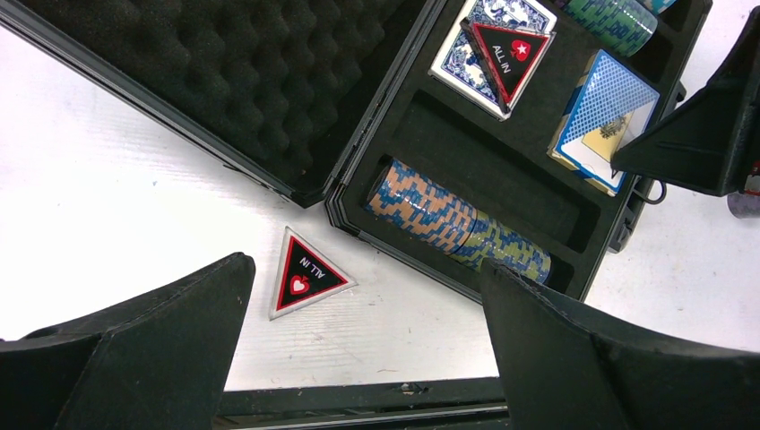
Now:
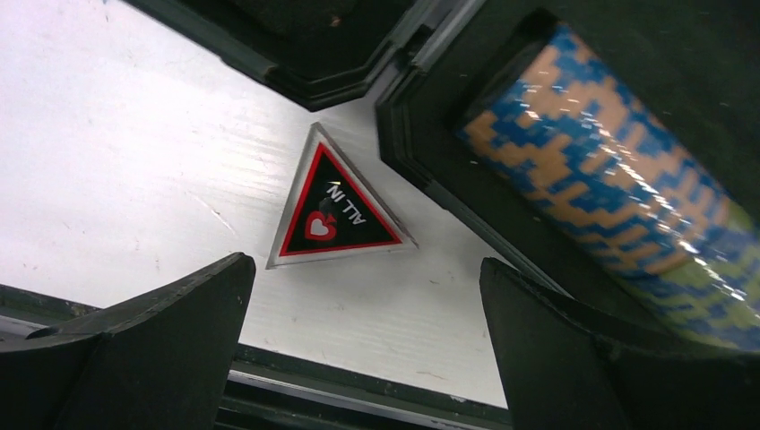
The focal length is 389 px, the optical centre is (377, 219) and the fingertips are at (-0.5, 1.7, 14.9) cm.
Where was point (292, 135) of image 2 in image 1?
[276, 239]
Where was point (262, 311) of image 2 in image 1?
[267, 357]
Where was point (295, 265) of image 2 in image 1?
[286, 315]
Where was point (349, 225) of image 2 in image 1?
[316, 279]
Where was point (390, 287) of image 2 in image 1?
[347, 315]
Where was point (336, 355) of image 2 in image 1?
[322, 376]
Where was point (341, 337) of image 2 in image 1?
[324, 361]
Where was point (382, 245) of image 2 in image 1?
[337, 287]
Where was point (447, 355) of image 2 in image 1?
[393, 352]
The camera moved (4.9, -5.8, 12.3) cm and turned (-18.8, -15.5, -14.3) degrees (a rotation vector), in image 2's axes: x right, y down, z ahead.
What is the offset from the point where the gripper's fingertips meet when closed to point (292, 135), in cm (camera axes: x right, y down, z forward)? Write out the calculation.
Same point in image 1: (276, 239)
Lens distortion: small
Without the rotation = (276, 239) rotated by (18.8, 15.5, 14.3) degrees = (396, 97)
Shift in x = 396 − 292 = 104 px
Pixels from centre = 396 − 377 = 19 px
Depth = (focal length × move right − pixels from centre × move ahead) / shift = (389 × 4.9 − 19 × 12.3) / 104 = (1906.1 − 233.7) / 104 = 1672.4 / 104 = 16.1 cm
Right of the camera = (x − centre x) × depth / focal length = (292 − 377) × 16.1 / 389 = -3.5 cm
Down from the camera = (y − centre y) × depth / focal length = (135 − 219) × 16.1 / 389 = -3.5 cm
Offset = (right, down, depth) − fingertips = (-3.5, -3.5, 16.1) − (-0.5, 1.7, 14.9) = (-3.0, -5.2, 1.2) cm
Between the fingers? no
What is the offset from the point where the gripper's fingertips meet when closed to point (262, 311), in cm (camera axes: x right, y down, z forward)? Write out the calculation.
Same point in image 1: (267, 357)
Lens distortion: small
Without the rotation = (267, 357) rotated by (18.8, 15.5, 14.3) degrees = (365, 206)
Shift in y = 206 − 311 = -105 px
Pixels from centre = 206 − 219 = -13 px
Depth = (focal length × move down − pixels from centre × move ahead) / shift = (389 × (-5.8) − (-13) × 12.3) / (-105) = (-2256.2 − (-159.9)) / (-105) = -2096.3 / (-105) = 20.0 cm
Right of the camera = (x − centre x) × depth / focal length = (262 − 377) × 20.0 / 389 = -5.9 cm
Down from the camera = (y − centre y) × depth / focal length = (311 − 219) × 20.0 / 389 = 4.7 cm
Offset = (right, down, depth) − fingertips = (-5.9, 4.7, 20.0) − (-0.5, 1.7, 14.9) = (-5.4, 3.0, 5.1) cm
Between the fingers? no
